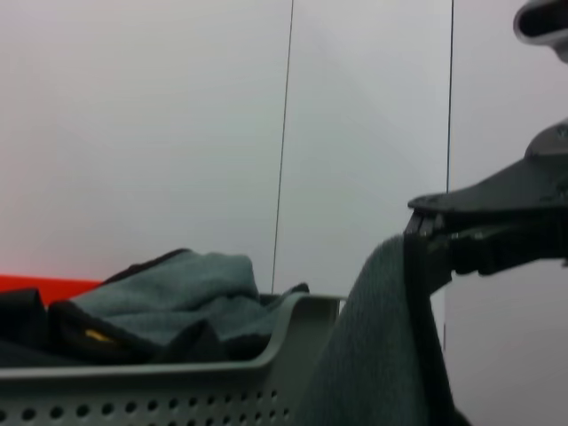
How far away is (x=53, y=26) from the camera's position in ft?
1.601

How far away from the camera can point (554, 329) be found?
796 mm

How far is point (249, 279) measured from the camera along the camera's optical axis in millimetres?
402

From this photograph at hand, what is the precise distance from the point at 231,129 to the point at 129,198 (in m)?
0.153

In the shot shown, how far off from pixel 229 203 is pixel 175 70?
0.504ft

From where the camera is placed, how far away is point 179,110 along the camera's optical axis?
1.875ft

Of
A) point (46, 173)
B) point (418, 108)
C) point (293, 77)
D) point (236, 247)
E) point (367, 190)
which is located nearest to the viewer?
point (46, 173)

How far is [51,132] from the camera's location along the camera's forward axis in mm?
480

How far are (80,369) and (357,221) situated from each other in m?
0.577

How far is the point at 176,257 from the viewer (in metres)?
0.499

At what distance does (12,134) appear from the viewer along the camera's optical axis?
0.459 meters

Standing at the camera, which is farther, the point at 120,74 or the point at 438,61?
the point at 438,61

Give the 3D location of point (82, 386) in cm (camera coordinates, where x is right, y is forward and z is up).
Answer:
(-7.8, 21.8, -6.8)

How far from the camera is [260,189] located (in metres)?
0.640

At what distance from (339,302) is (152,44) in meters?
0.361

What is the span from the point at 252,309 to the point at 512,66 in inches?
28.83

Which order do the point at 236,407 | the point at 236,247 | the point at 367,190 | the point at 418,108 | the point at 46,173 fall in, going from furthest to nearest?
1. the point at 418,108
2. the point at 367,190
3. the point at 236,247
4. the point at 46,173
5. the point at 236,407

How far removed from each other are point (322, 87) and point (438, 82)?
29.6cm

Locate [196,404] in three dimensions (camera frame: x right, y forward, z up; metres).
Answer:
(-0.038, 0.253, -0.088)

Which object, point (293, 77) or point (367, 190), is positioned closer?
point (293, 77)

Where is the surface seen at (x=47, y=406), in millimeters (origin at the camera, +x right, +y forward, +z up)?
(-88, 209, -73)

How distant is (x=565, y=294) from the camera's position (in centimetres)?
79.2

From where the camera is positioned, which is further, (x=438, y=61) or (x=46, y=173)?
(x=438, y=61)
